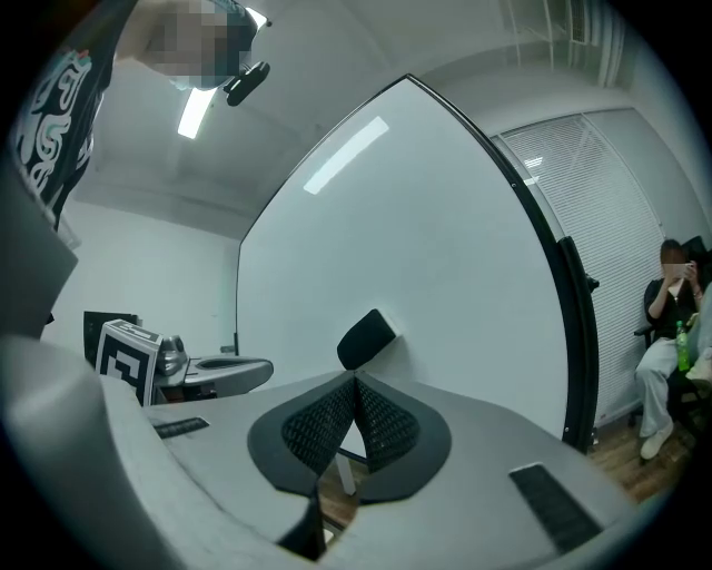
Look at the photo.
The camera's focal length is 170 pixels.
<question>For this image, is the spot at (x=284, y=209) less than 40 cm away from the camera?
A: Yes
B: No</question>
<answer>B</answer>
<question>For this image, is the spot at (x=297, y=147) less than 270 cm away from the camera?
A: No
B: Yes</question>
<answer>B</answer>
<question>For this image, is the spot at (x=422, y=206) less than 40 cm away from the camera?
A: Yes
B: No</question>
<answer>A</answer>
